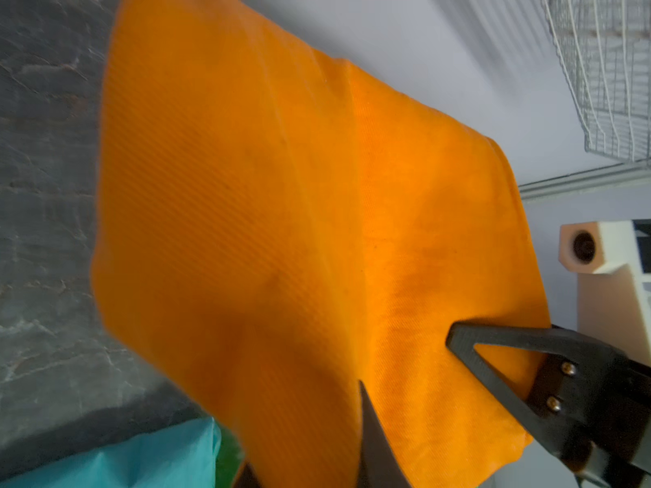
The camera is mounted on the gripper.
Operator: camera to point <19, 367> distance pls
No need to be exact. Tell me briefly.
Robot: Estimated at 18 cm.
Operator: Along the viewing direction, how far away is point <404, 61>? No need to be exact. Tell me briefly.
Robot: Depth: 40 cm.
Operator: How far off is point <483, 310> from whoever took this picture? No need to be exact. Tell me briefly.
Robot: Maybe 17 cm.
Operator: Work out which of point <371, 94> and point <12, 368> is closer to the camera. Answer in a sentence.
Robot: Pretty sure it's point <371, 94>.
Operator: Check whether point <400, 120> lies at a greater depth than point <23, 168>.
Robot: No
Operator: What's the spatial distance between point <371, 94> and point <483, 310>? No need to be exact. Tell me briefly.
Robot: Best guess: 13 cm.
